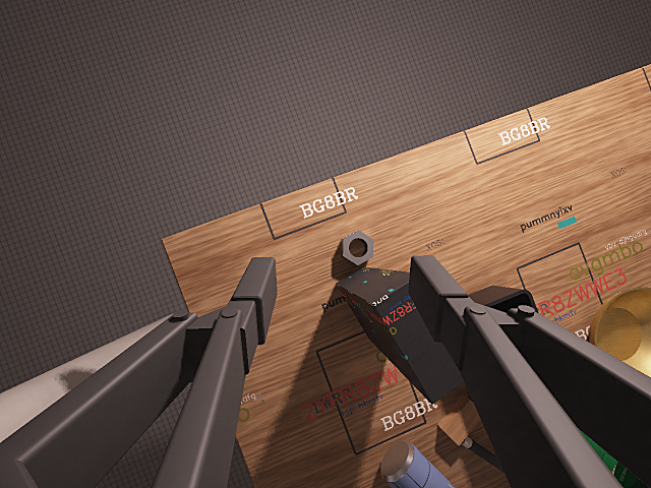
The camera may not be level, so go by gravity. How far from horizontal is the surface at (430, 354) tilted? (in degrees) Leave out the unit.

0

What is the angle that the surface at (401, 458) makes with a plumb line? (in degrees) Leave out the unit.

1

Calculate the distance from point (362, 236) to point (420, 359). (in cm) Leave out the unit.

20.9

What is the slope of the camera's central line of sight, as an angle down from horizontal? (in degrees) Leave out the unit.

84

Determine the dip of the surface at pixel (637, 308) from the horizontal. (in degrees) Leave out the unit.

39

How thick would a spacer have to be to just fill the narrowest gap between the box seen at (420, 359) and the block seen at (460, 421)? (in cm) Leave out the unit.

13.4

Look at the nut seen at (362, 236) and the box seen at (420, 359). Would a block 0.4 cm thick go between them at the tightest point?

yes

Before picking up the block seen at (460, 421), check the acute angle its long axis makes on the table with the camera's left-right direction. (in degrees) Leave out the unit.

46

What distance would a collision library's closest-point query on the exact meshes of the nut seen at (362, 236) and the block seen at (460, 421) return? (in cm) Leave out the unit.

22.2

